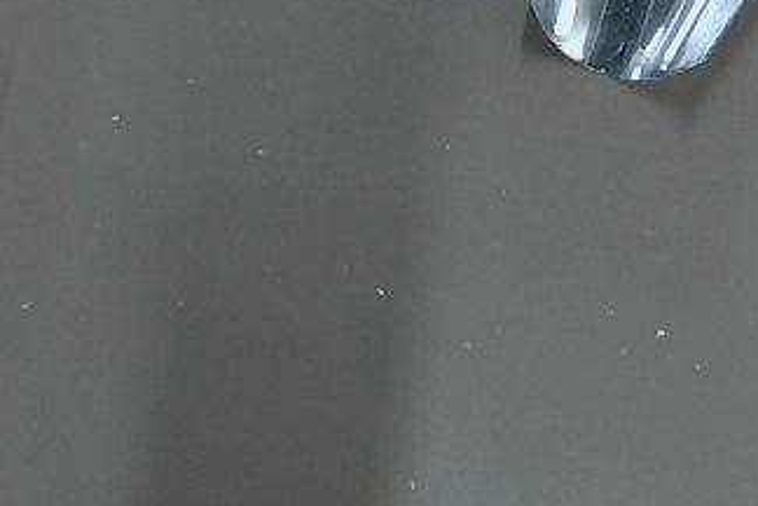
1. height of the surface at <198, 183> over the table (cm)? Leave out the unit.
0.0
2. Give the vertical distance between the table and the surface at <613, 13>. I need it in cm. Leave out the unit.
1.9
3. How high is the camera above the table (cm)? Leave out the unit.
39.6
